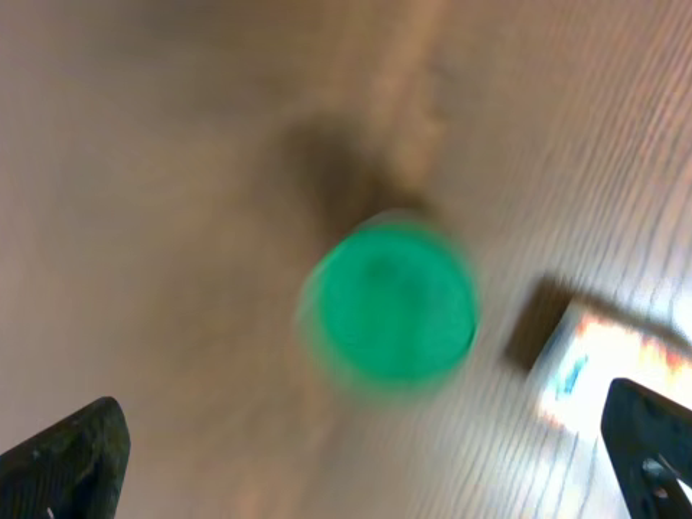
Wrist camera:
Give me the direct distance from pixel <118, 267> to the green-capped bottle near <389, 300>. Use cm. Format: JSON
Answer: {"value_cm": 19.6}
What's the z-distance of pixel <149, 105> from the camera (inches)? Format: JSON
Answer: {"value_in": 10.4}
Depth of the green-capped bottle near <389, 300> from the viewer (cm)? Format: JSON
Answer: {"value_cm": 17.0}
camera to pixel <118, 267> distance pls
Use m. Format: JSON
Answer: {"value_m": 0.289}
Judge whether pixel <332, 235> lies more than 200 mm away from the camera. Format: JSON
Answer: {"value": true}
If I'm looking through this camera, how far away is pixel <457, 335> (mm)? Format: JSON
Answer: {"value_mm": 169}
